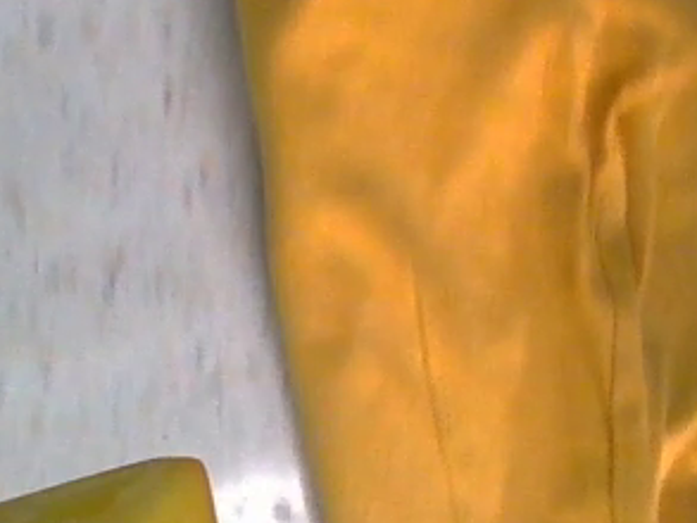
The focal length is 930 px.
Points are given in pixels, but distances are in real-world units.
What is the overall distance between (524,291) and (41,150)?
13.4cm

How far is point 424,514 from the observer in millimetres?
267

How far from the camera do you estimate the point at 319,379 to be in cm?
23.7

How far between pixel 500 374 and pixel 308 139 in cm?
9.8

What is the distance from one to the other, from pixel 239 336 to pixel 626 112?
0.406 ft

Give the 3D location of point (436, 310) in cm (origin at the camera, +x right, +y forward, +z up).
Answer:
(2.4, 25.1, -1.3)

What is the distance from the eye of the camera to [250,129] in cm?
22.2

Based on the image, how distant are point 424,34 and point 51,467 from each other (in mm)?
128

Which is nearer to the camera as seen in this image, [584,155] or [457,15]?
[457,15]

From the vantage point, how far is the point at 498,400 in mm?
271

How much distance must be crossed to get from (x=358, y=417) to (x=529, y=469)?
0.233 feet

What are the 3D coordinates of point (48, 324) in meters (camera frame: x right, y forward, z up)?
(-0.063, 0.212, -0.013)

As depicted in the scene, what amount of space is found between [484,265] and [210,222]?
0.252 feet

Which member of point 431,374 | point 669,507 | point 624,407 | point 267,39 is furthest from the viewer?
point 669,507

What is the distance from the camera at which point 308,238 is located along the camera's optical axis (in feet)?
0.71

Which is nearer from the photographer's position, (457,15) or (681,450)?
(457,15)

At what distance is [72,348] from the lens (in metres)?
0.22

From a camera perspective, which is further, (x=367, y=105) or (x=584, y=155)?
(x=584, y=155)

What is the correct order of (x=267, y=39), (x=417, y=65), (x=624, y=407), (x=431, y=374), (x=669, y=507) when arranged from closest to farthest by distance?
(x=267, y=39)
(x=417, y=65)
(x=431, y=374)
(x=624, y=407)
(x=669, y=507)

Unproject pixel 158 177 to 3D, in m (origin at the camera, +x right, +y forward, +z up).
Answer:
(-0.041, 0.214, 0.019)

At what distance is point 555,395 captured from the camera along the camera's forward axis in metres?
0.28

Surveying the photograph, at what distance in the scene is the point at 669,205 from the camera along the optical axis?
0.29 metres

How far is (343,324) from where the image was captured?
0.774ft
